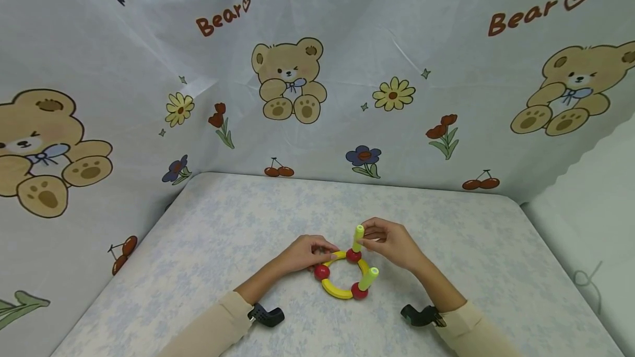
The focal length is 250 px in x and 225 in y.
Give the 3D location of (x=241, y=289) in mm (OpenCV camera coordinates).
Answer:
(-143, 233, 460)

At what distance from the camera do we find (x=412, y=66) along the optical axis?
0.500m

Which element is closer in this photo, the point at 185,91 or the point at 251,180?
the point at 185,91

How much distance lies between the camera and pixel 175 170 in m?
0.666

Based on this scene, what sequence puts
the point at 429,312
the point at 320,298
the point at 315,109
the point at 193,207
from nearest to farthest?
the point at 429,312 < the point at 320,298 < the point at 315,109 < the point at 193,207

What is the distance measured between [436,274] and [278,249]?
0.349 metres

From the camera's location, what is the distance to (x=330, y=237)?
61.9cm

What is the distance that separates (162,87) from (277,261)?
1.483 feet

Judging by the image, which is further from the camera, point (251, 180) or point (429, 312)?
point (251, 180)

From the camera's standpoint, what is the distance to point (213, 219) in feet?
2.184

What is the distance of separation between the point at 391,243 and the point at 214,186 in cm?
56.2

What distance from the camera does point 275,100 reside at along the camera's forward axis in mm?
619

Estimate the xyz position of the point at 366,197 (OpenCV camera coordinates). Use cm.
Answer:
(14.6, 6.4, 73.2)

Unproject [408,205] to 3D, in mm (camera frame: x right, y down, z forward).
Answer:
(261, 86, 709)

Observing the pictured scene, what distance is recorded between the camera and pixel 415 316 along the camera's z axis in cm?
44.7

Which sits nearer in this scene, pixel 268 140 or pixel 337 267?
pixel 337 267

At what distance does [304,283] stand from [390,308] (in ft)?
0.592

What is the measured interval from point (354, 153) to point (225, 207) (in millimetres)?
407

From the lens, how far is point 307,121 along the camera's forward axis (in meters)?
0.654

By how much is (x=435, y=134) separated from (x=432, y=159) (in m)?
0.093

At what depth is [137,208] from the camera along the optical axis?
57.6 cm

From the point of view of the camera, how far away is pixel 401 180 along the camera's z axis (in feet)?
2.522

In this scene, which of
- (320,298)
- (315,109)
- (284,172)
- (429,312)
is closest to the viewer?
(429,312)
